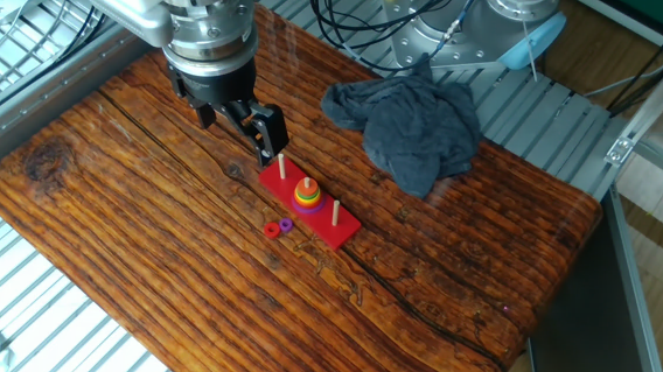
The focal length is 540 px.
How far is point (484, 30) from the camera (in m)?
0.89
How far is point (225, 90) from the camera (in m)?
0.52
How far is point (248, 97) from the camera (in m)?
0.54
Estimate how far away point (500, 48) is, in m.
0.89
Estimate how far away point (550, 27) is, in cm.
84.0
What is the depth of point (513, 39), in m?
0.86
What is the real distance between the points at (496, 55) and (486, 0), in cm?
9.5
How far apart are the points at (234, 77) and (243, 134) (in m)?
0.08
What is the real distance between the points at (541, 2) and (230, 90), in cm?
53.1
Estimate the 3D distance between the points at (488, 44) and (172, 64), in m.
0.55
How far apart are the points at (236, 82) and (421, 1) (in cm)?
58.0
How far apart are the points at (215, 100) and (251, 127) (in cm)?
6.0
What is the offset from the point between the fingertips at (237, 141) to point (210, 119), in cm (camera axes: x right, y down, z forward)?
-3.4, -2.8, 0.7
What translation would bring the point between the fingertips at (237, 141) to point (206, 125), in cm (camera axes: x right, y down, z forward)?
-3.9, -2.0, 0.6
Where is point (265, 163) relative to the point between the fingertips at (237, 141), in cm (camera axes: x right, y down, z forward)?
3.7, 2.8, -2.5
